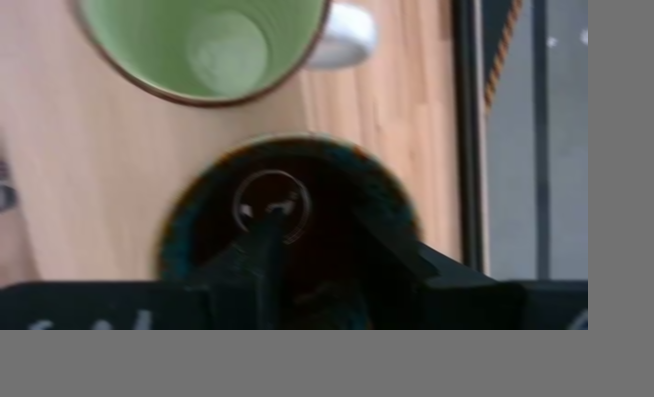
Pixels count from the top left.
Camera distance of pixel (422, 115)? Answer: 38.4 cm.
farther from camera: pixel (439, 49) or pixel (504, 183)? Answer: Pixel (504, 183).
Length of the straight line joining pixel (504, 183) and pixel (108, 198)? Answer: 160.7 cm.
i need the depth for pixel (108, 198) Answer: 20.1 cm.
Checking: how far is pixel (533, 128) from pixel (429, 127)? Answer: 135.2 cm.
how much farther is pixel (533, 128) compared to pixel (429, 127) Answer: 97.5 cm.
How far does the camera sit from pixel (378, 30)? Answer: 36.4 cm.
